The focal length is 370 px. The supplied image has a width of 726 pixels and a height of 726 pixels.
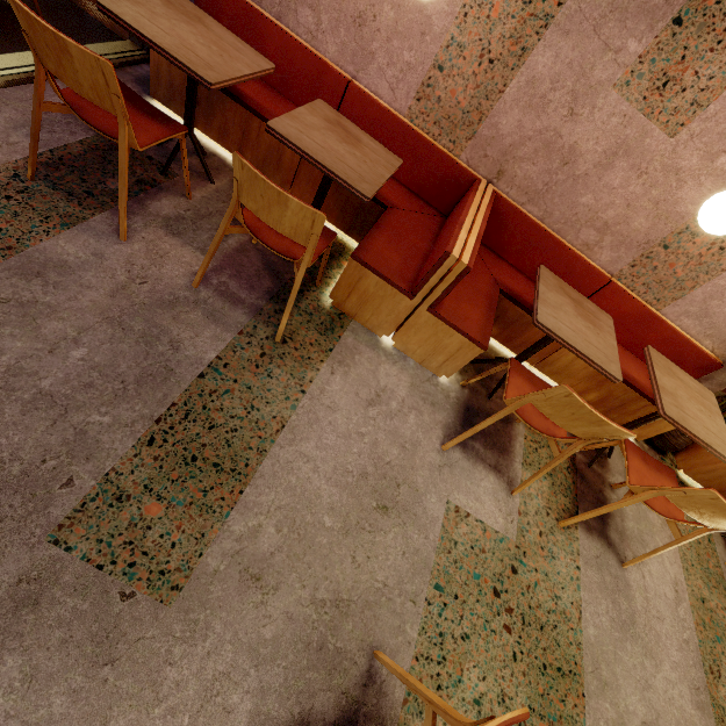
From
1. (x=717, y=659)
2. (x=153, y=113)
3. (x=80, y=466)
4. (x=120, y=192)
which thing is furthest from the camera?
(x=717, y=659)

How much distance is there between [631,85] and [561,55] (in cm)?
44

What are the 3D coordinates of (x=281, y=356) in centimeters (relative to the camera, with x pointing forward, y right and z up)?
(213, -46, 4)

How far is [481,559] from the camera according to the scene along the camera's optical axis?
2.03 meters

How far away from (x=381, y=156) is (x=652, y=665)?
11.2 ft

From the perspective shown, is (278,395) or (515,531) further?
(515,531)

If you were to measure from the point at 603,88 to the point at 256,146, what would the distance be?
2278 millimetres

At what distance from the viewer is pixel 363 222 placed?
9.21 ft

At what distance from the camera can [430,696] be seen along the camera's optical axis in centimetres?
121

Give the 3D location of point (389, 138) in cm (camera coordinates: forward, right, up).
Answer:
(273, 20, 165)

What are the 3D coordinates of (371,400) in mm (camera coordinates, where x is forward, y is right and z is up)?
(2248, 49, -224)

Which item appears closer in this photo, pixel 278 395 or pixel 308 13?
pixel 278 395

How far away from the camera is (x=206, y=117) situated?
2.69 metres

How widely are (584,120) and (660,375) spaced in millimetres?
1709

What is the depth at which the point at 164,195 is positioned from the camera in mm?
2349

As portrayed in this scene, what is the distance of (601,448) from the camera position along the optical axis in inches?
112

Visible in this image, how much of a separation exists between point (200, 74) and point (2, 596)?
7.50ft

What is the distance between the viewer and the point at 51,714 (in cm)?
112

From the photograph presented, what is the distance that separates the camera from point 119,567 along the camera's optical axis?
1.35 metres

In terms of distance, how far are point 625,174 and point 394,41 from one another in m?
1.76

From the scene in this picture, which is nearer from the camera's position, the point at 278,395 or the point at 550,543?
the point at 278,395

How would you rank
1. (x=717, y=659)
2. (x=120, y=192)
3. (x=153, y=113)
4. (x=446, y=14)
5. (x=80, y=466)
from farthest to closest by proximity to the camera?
(x=717, y=659) → (x=446, y=14) → (x=153, y=113) → (x=120, y=192) → (x=80, y=466)

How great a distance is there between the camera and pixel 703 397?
2551 millimetres
